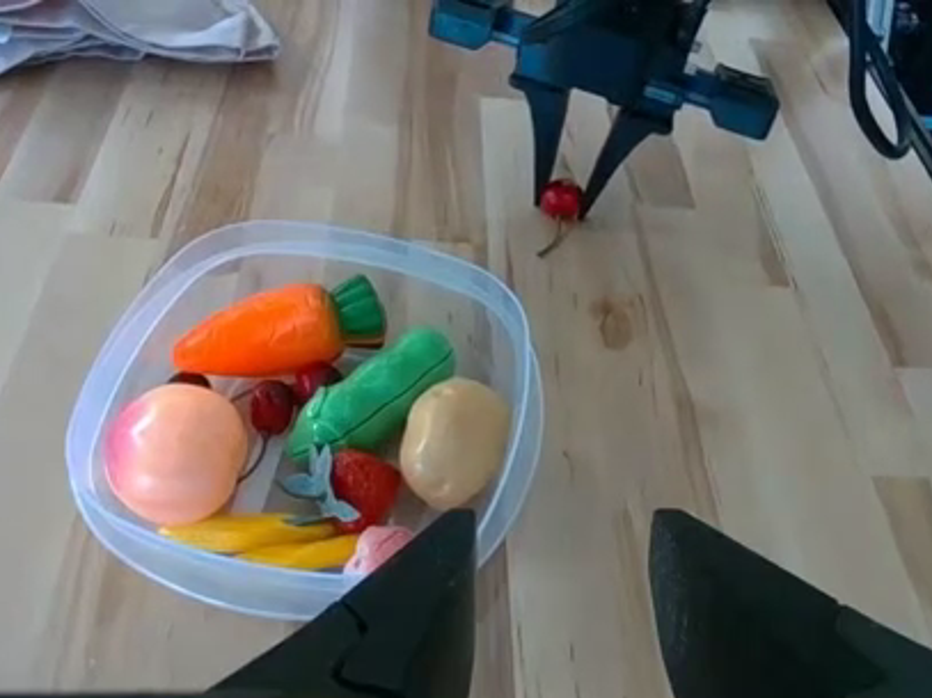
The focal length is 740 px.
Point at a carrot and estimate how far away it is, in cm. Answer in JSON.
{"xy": [287, 330], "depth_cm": 31.8}
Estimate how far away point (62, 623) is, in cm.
27.6
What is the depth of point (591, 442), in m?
0.36
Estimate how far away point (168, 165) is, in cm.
42.9
